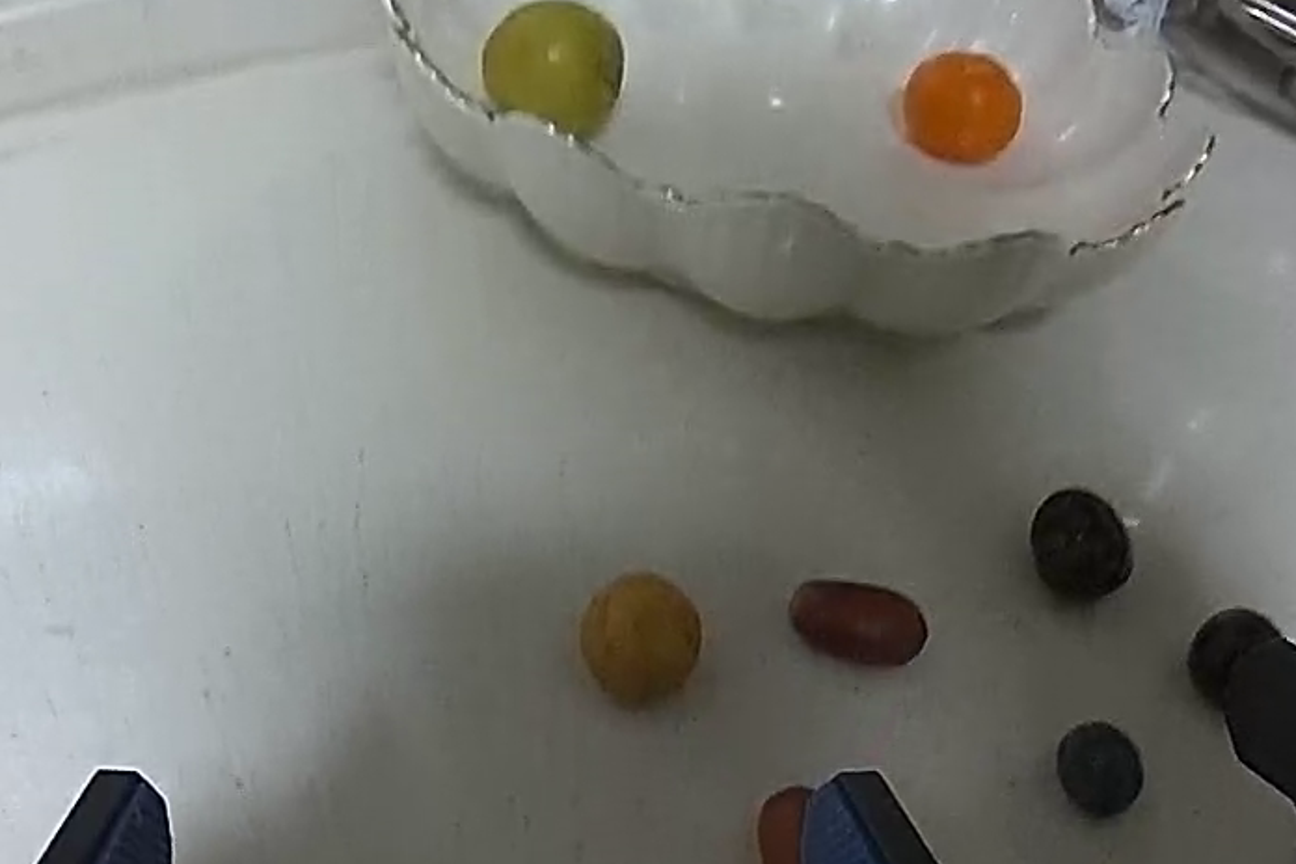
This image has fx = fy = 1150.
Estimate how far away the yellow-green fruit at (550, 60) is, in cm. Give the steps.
Actual size ~ 4.7 cm
Edges: (486, 39), (620, 84)
Size in pixels = sqrt((620 - 486)**2 + (84 - 39)**2) = 141 px
Distance from the camera = focal length * actual size / size in pixels = 1150 * 4.7 / 141 = 38.3 cm
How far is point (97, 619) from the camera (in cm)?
25.6
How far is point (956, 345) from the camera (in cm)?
33.3
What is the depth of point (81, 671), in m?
0.246
